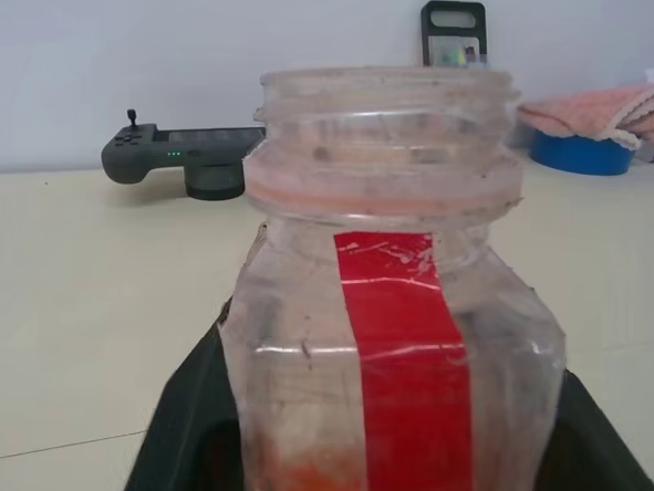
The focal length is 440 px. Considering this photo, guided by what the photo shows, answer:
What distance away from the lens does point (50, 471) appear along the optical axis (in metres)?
0.174

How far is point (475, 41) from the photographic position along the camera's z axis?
552mm

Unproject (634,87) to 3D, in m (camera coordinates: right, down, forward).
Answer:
(0.374, -0.192, 0.535)

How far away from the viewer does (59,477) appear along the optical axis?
0.565ft

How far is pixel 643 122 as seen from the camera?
53.9 centimetres

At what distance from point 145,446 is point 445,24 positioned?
1.963 feet

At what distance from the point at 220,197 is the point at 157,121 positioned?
15.1 centimetres

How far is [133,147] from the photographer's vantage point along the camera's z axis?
399 millimetres

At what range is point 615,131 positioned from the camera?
20.24 inches

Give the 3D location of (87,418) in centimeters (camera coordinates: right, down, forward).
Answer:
(-11.1, 8.1, 19.8)

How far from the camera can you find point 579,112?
0.539 meters

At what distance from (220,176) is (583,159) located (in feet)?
1.446

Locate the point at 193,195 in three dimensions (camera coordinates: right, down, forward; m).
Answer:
(-0.135, -0.051, 0.439)

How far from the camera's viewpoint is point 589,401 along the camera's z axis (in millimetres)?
71

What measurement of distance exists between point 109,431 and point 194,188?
28.5 centimetres

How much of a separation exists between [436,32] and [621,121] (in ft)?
0.804

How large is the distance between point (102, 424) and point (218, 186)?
0.276m

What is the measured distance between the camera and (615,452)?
6.3 centimetres
